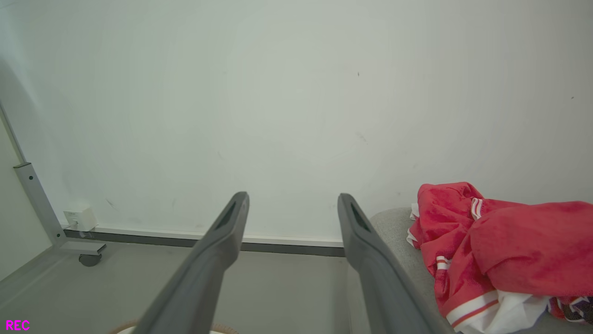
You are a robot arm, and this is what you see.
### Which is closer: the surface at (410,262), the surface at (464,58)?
the surface at (410,262)

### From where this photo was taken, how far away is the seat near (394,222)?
about 41.8 cm

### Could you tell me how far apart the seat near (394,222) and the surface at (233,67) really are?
about 54.6 cm

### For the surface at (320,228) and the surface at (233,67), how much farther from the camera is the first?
about 17.5 cm

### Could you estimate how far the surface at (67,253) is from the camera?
about 75.9 cm

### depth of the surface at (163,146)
about 70.8 cm

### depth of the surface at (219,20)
about 54.9 cm

